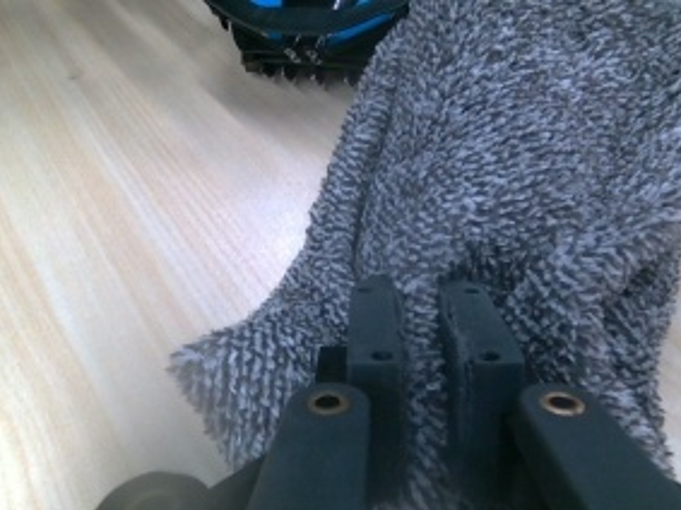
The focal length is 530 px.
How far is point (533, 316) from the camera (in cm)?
8.2
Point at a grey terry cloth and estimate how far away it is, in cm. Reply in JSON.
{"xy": [518, 167], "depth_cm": 9.1}
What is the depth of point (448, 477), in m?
0.075
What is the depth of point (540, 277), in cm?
8.3
